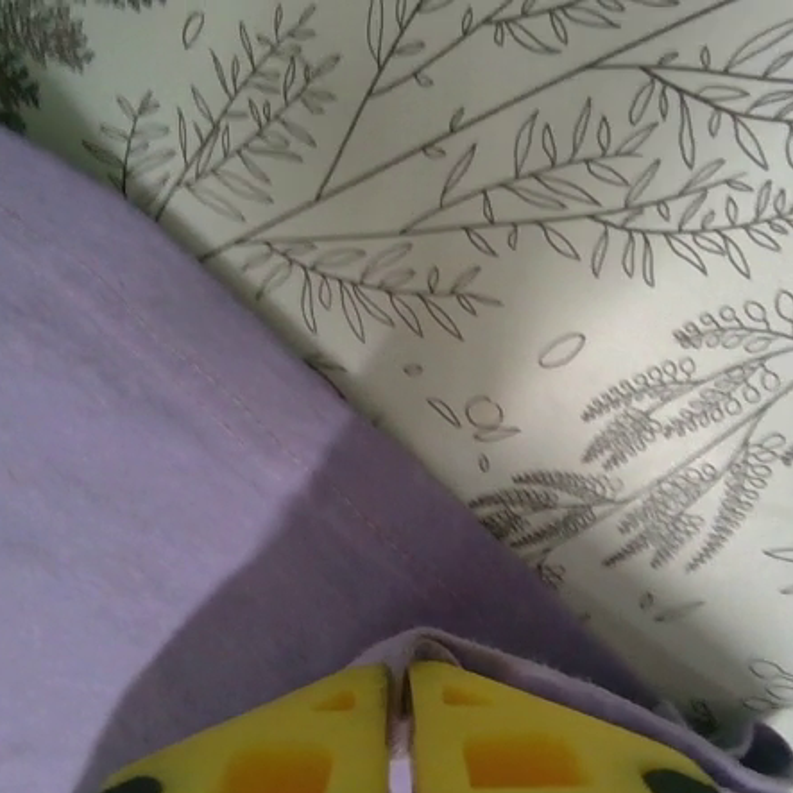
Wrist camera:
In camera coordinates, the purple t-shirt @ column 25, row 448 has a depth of 14 cm.
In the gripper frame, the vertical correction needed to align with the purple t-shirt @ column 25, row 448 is 1 cm up.
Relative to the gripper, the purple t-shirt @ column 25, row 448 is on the left.
